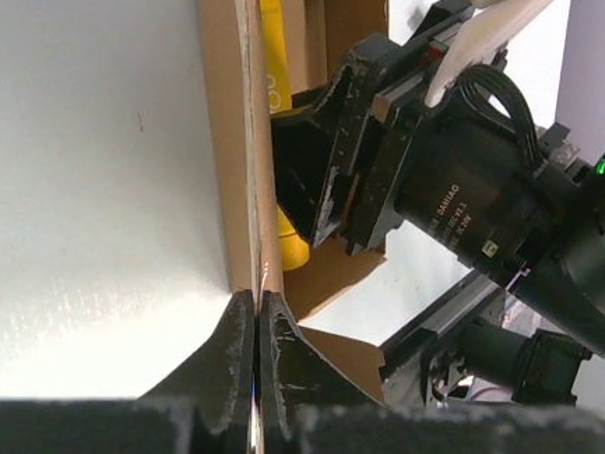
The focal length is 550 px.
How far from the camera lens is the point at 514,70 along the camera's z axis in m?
0.590

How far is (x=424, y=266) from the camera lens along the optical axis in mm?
529

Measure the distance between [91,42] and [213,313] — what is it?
0.528ft

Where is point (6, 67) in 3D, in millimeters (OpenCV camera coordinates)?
(-111, -60, 198)

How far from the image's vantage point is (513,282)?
0.223 metres

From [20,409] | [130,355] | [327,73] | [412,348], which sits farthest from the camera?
[412,348]

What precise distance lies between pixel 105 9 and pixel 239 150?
91mm

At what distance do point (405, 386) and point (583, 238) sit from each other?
0.367m

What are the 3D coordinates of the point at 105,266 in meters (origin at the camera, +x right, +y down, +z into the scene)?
(-0.093, 0.019, 0.252)

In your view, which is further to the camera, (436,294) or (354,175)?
(436,294)

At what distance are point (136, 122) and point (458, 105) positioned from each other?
140 mm

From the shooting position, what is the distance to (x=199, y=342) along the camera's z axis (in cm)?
31.1

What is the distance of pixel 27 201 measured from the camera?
216mm

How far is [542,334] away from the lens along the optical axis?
593 millimetres

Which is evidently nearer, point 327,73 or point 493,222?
point 493,222

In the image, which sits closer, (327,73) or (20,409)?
(20,409)

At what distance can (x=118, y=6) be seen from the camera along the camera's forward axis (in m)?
0.228

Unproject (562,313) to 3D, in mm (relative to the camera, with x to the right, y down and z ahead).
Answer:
(101, 34, 221)

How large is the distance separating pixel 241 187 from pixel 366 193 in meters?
0.081

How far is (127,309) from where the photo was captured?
26.7 centimetres

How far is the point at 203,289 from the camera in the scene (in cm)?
30.4

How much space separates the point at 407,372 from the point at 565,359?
0.536ft

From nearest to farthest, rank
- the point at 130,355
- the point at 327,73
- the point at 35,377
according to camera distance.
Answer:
1. the point at 35,377
2. the point at 130,355
3. the point at 327,73
